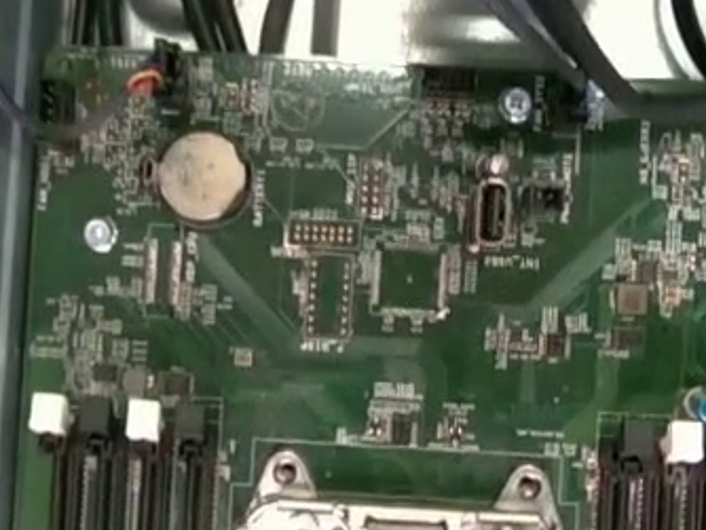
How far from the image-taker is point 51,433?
178mm

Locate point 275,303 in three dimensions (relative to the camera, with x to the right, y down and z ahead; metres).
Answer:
(-0.018, 0.009, 0.194)

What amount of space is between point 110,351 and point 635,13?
0.498 feet

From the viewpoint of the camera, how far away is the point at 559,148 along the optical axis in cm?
19.5

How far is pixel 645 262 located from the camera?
0.632 ft

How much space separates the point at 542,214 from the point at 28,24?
124 mm

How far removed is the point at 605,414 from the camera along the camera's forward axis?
0.191 m

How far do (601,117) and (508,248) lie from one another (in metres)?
0.038

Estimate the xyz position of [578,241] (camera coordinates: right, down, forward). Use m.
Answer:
(0.052, -0.005, 0.194)

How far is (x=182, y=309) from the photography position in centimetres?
19.4

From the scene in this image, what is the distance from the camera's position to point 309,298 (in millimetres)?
194

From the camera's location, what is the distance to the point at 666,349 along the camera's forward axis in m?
0.192

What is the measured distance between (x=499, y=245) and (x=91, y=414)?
0.318 feet

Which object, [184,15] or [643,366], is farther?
[184,15]

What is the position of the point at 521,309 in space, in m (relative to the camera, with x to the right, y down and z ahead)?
(0.039, 0.010, 0.193)

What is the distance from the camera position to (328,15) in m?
0.212

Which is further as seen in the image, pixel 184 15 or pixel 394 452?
pixel 184 15

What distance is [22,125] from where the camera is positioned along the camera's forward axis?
174mm

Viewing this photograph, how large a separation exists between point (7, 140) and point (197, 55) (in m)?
0.047

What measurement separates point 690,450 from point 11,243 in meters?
0.154
